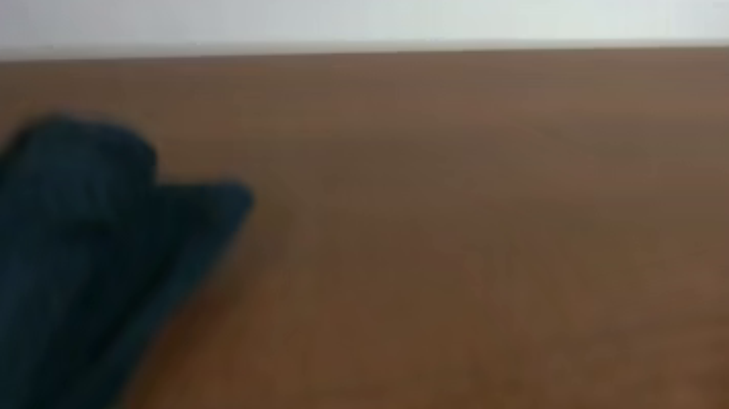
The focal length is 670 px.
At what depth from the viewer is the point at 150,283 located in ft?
1.020

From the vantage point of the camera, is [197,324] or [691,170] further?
[691,170]

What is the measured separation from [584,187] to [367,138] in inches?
6.17

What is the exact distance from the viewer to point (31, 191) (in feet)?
0.885

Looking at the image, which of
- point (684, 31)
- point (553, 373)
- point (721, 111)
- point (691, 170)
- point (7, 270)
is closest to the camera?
point (7, 270)

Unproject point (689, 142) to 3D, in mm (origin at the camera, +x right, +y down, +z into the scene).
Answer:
(254, -49, 490)

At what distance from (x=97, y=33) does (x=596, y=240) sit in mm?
437

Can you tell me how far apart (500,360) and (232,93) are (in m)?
0.317

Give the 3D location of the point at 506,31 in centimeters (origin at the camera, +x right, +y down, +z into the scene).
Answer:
(13.8, -16.7, 63.1)

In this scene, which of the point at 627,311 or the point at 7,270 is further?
the point at 627,311

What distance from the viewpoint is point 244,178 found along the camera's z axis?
0.436 metres

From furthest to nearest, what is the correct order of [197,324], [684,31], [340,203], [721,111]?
1. [684,31]
2. [721,111]
3. [340,203]
4. [197,324]

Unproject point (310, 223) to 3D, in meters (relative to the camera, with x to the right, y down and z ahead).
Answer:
(-0.030, 0.011, 0.399)

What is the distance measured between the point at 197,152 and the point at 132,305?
0.584 feet

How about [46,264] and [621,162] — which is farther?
[621,162]

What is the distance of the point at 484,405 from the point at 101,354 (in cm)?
15.9

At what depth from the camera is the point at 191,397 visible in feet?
0.974

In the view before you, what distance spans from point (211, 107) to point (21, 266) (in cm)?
28.0

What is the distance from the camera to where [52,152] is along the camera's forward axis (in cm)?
28.4

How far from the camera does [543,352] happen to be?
316mm

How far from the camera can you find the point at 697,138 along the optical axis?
19.54 inches

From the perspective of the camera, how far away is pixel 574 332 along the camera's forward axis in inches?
12.87

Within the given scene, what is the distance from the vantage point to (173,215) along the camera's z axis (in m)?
0.339
